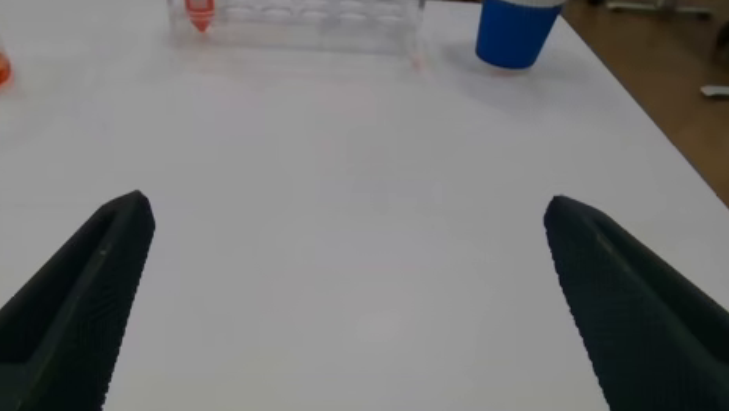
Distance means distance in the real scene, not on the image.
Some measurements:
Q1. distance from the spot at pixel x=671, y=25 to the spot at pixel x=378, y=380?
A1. 309.1cm

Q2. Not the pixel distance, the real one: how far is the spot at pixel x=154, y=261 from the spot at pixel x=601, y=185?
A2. 32.0cm

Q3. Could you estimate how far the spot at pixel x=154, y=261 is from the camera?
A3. 28.7cm

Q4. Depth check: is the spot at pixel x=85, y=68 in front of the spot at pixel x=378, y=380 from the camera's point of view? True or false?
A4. False

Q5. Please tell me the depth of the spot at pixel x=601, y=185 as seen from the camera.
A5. 39.6cm

